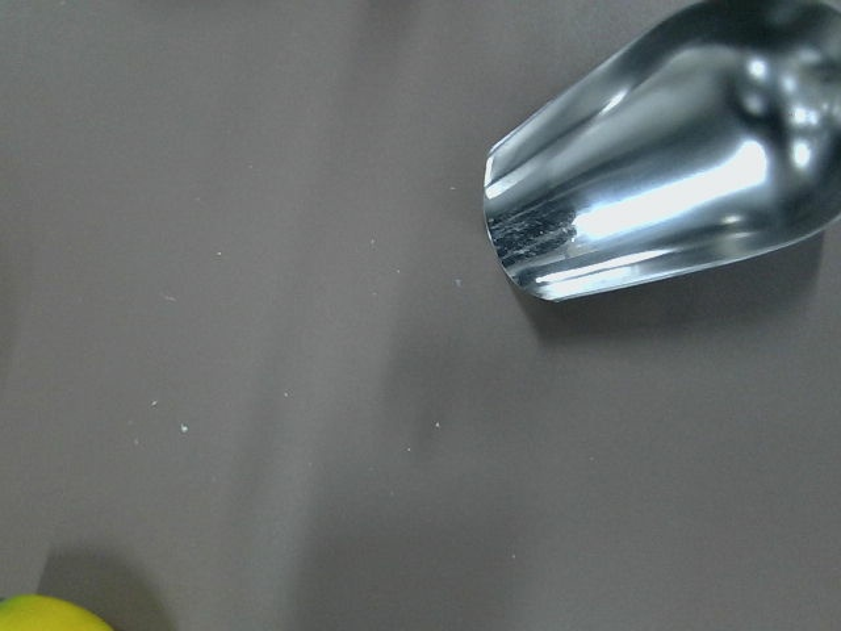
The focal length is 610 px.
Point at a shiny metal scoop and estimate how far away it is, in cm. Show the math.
Position in the image: (657, 171)
Edge pixels: (644, 34), (698, 270)
Apparent span = √((698 − 644)² + (270 − 34)²) = 242 px
Physical span ≈ 9.6 cm
Distance from the camera = focal length × physical span ÷ apparent span = 610 × 9.6 ÷ 242 = 24.2 cm
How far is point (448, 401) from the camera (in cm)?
26.7
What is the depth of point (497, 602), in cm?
25.4
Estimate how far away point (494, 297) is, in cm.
26.8
